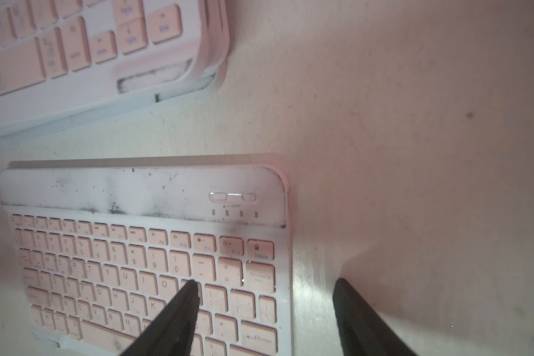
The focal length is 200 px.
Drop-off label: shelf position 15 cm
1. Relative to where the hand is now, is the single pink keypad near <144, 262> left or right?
left
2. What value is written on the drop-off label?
15 cm
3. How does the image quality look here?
The picture is rather dim and soft, with a pinkish tint.
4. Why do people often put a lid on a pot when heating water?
A lid traps heat and steam, so the water boils sooner and uses less energy.
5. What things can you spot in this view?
I can see two keyboards, two dark gripper fingertips and a plain light surface.
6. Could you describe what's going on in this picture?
Two pale keyboards with pinkish keys lie on a plain light surface, one at the lower left and the other partly cut off at the upper left. Two dark gripper fingertips reach in from the bottom edge, and the right side of the surface is mostly empty.
